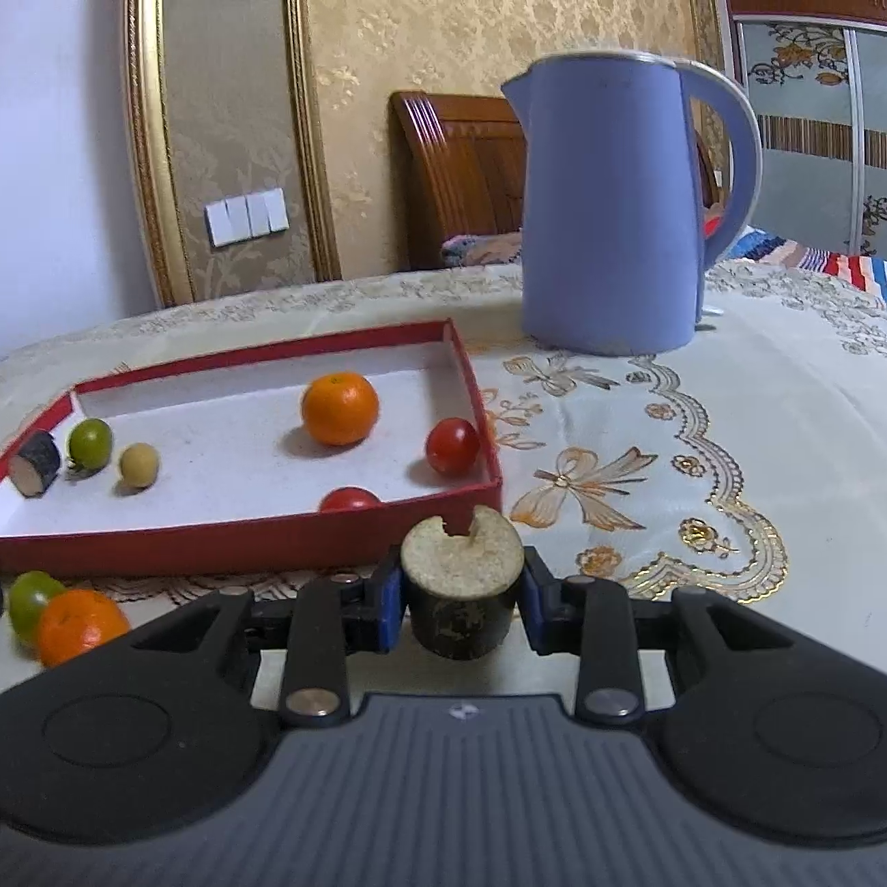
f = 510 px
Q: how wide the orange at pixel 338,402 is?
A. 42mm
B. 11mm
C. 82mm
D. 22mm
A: A
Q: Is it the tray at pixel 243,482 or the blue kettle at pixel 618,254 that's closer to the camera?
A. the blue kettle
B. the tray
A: B
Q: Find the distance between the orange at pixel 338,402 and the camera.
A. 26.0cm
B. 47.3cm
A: A
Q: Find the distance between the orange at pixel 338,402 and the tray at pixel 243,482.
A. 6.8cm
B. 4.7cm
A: A
